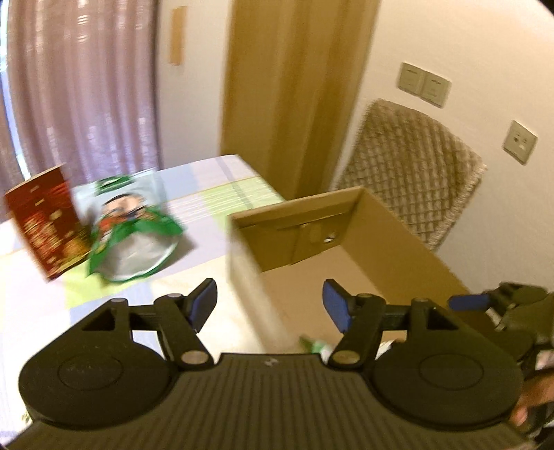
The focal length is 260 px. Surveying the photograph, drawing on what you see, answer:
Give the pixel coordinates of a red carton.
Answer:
[48, 221]

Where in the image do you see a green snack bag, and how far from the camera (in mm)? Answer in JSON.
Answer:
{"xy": [132, 235], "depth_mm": 309}

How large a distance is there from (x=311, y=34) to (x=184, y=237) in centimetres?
56.9

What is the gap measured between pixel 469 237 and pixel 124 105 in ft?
4.877

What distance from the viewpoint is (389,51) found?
0.601 m

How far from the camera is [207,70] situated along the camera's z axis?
553 mm

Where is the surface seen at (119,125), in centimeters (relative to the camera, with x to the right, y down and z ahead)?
(-76.0, -48.0, 106.9)

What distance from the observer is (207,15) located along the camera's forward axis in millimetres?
474

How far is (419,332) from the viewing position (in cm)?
6.6

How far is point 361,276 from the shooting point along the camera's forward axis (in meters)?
0.386

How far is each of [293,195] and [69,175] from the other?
3.831ft

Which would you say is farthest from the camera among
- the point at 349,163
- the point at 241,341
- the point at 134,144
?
the point at 134,144

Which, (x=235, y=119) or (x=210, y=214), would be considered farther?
(x=235, y=119)

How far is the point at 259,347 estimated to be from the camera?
28.6 cm

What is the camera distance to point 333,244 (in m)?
0.417

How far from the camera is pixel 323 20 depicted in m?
0.507

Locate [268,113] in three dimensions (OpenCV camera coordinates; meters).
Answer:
(-0.007, -0.276, 0.621)

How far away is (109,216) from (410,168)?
707 mm

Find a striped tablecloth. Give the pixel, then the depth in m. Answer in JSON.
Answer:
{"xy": [225, 193], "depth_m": 0.499}

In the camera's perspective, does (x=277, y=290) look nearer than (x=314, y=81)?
Yes
